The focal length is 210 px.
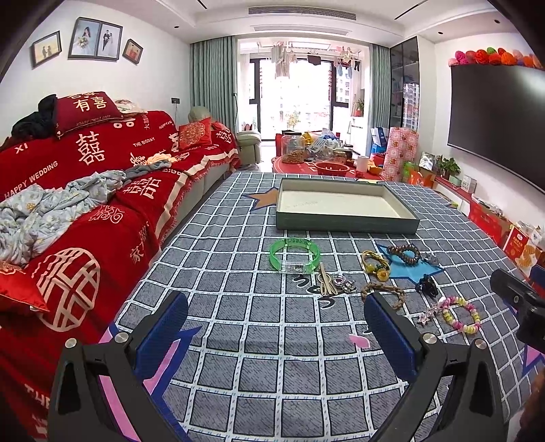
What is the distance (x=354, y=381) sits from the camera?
0.148 meters

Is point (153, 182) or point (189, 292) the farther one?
point (153, 182)

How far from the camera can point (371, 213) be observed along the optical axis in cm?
43.4

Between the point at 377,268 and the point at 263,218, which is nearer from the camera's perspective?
the point at 377,268

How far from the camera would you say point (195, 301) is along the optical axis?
239 mm

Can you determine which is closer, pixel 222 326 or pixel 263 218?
pixel 222 326

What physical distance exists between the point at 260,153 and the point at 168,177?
177.9 centimetres

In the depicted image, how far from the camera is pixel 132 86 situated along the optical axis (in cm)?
140.4

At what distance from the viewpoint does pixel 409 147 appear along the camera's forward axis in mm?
2213

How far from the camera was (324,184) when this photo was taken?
21.15 inches

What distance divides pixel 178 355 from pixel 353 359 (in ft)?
0.576

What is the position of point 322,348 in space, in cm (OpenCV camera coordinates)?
(4.7, 11.6, 18.3)

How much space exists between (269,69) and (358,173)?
4.233 meters

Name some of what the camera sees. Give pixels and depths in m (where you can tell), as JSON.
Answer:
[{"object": "crumpled pale blue blanket", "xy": [44, 211]}, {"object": "long sofa", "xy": [116, 147], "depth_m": 1.158}]

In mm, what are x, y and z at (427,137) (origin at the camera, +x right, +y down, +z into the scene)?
(2093, -1303, 2104)

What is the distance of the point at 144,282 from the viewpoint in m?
0.251

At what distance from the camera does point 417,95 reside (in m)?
1.931

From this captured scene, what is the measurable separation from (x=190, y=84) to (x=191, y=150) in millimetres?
2046
